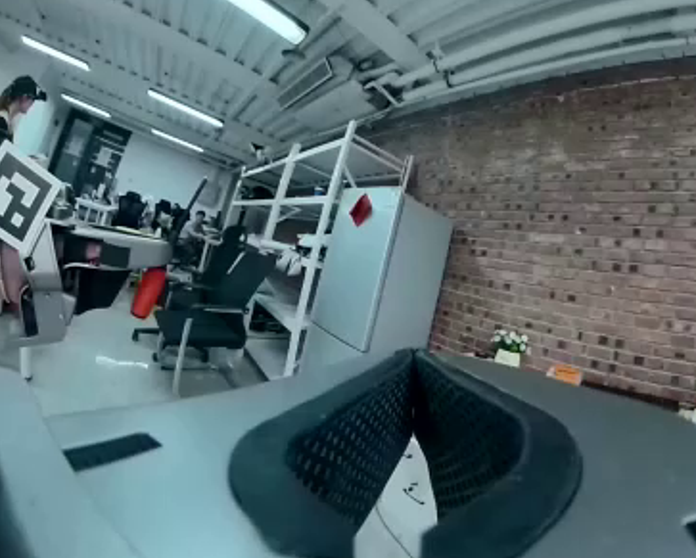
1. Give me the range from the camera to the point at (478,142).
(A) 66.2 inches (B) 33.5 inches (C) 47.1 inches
(A)
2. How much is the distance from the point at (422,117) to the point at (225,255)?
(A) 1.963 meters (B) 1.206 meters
(A)
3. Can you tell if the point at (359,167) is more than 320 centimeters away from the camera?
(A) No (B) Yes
(A)
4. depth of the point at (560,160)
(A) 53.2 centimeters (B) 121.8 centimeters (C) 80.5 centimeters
(B)
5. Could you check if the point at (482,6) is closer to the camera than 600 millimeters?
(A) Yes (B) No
(B)
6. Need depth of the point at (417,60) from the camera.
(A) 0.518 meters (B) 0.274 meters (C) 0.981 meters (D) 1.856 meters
(D)
